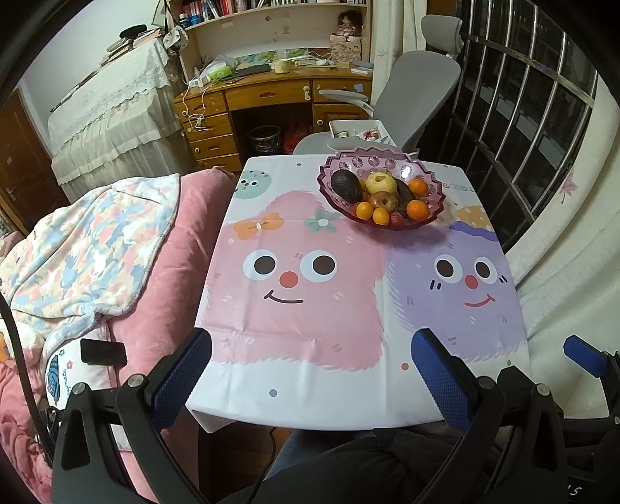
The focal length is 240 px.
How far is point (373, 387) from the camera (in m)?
0.325
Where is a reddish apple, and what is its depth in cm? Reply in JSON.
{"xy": [383, 202], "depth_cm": 44.3}
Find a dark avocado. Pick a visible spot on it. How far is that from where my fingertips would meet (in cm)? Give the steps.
Where the fingertips would meet: at (308, 325), depth ≈ 13.1 cm
Dark avocado: at (345, 186), depth ≈ 45.2 cm
Ahead = object depth − fingertip depth = 45.2 − 13.1 = 32.1 cm
Right of the fingertips ≈ 7.3 cm
Down from the fingertips ≈ -18.6 cm
Distance = √(ahead² + right² + down²) = √(32.1² + 7.3² + (-18.6)²) = 37.8 cm
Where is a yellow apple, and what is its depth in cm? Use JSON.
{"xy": [382, 183], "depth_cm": 47.0}
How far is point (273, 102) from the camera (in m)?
1.107
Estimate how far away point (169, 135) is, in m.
1.194
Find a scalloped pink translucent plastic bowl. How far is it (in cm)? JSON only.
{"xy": [433, 212], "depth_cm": 41.2}
